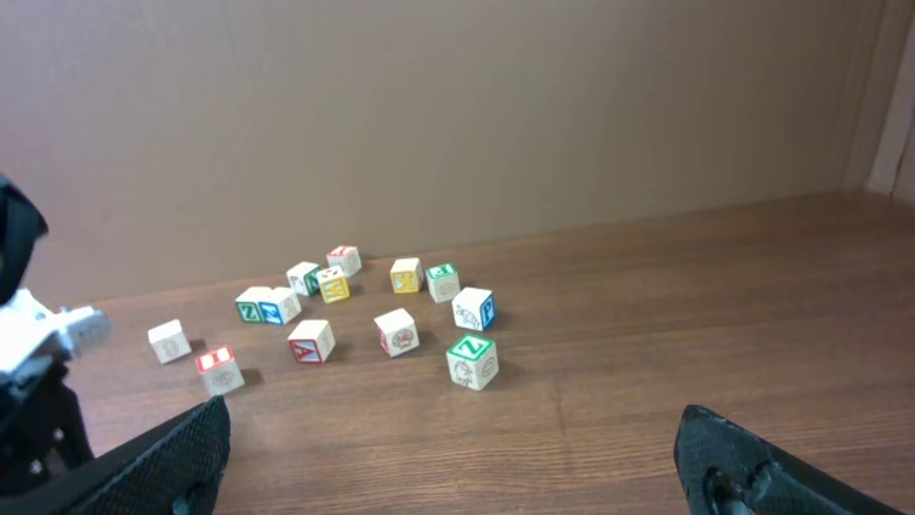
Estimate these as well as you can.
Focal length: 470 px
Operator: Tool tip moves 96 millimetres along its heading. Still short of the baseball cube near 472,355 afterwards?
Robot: yes
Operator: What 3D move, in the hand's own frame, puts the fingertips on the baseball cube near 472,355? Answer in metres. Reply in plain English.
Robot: The TCP reaches the baseball cube near 472,355 after a tool-frame translation of 0.014 metres right, 0.154 metres down and 0.232 metres forward.
